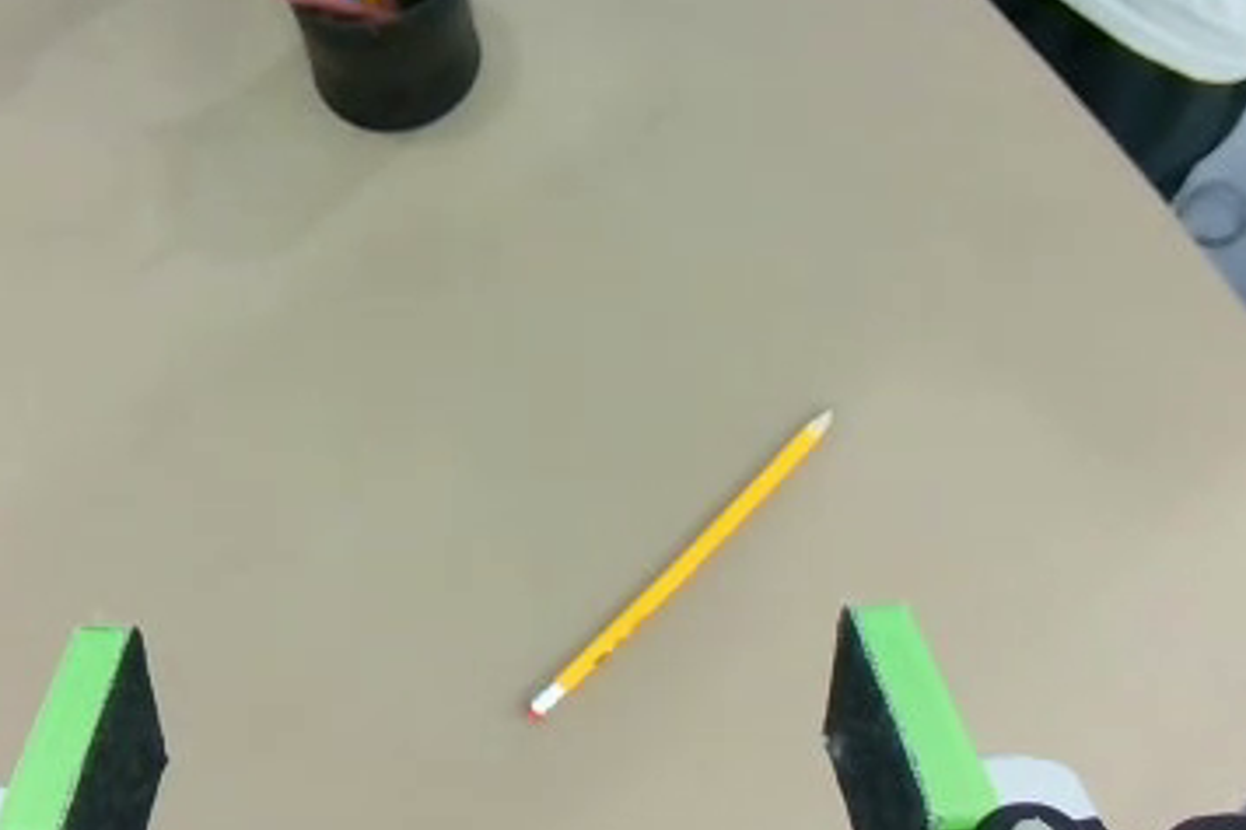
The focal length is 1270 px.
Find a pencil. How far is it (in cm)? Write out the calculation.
Position in the image: (684, 558)
Edge pixels: (531, 720), (830, 416)
Apparent size = √((830 - 531)² + (720 - 416)²) = 426 px
True size ≈ 18.1 cm
Distance = focal length × true size / apparent size = 1270 × 18.1 / 426 = 54.0 cm
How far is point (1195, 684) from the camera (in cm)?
48.0
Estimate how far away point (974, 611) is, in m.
0.502
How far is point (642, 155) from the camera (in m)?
0.583
